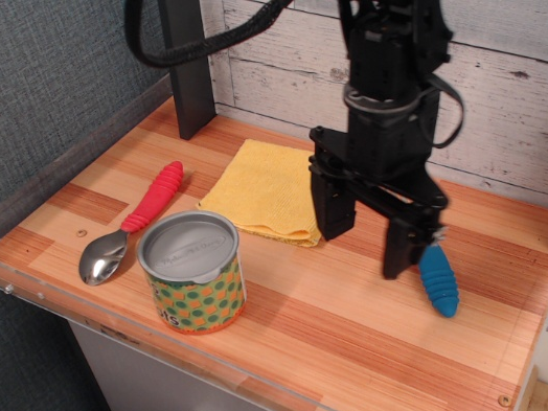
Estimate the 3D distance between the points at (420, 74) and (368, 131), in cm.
4.1
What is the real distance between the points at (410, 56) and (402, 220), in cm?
8.6
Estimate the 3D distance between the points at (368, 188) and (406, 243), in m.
0.043
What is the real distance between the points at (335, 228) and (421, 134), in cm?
9.1
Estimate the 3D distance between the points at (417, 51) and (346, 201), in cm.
12.6
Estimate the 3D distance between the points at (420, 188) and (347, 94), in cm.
6.4
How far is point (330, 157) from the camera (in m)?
0.387
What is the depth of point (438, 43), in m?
0.319
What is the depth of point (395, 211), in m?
0.361
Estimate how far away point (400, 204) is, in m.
0.363
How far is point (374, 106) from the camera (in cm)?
32.0
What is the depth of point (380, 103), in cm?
32.3
